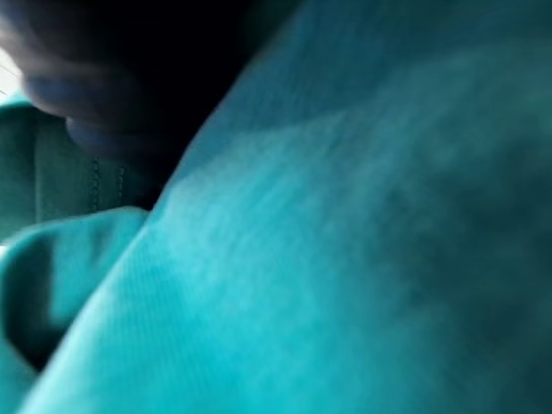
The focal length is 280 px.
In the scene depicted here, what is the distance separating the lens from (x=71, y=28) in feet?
0.223

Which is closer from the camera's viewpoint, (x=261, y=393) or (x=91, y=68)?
(x=261, y=393)

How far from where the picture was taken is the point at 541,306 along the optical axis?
0.096 feet

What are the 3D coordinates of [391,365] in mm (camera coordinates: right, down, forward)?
(12, 17, 30)

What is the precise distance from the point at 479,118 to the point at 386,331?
0.128 feet

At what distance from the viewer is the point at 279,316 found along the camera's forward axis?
0.037 meters

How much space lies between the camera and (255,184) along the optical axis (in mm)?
59

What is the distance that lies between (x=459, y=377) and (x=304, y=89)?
61 millimetres

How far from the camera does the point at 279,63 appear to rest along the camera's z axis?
0.072m

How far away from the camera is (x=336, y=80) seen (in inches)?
2.51

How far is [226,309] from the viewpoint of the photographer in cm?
4.1

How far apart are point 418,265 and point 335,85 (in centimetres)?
4.3

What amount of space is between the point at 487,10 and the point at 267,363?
67 mm

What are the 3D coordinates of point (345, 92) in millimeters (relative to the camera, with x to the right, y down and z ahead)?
(15, -24, 63)

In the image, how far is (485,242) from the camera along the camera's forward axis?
0.042 metres

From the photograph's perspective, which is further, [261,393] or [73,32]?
[73,32]

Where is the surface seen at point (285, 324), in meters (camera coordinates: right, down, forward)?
(0.001, 0.015, 0.036)

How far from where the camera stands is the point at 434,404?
0.115ft

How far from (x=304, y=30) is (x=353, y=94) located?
0.062ft

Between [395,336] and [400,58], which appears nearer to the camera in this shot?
[395,336]
